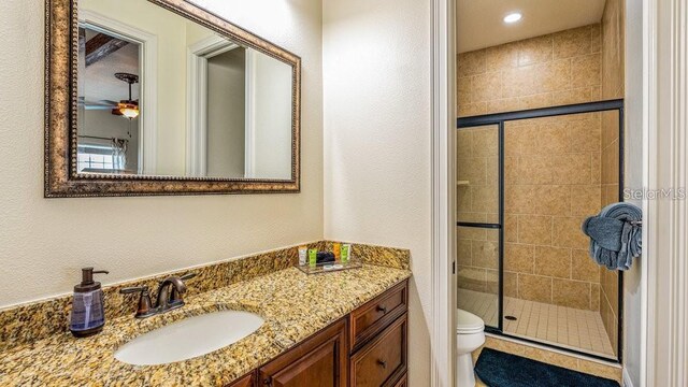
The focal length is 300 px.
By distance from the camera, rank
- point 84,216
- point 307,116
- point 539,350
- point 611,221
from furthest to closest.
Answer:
point 539,350 → point 307,116 → point 611,221 → point 84,216

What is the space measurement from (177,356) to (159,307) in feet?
0.57

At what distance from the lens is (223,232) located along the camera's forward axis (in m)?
1.29

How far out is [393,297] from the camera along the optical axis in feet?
4.58

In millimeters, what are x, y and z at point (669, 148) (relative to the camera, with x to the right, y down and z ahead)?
(964, -132, 900)

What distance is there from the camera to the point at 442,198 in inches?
57.1

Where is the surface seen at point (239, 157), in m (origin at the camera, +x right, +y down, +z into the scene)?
(-0.47, -0.16, 1.36)

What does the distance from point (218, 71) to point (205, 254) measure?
30.0 inches

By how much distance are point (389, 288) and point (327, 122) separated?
1008 mm

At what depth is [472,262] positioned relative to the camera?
2.88 metres

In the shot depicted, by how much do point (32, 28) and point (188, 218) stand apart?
69cm

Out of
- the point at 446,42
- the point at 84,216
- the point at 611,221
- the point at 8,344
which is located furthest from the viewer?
the point at 446,42

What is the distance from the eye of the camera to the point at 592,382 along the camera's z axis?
2025 millimetres

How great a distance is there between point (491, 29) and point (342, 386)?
3.13 m

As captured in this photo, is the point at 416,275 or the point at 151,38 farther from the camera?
the point at 416,275

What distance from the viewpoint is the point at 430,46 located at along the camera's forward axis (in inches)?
58.0

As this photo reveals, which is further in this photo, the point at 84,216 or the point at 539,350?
the point at 539,350

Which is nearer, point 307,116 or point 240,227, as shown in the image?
point 240,227

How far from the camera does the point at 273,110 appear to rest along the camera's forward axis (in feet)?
5.01

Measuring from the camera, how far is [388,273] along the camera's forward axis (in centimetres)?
147

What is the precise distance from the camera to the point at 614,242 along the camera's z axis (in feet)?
3.75

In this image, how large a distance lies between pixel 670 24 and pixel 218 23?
5.08 feet

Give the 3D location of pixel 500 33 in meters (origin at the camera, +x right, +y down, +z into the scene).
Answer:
(1.49, -1.52, 2.89)
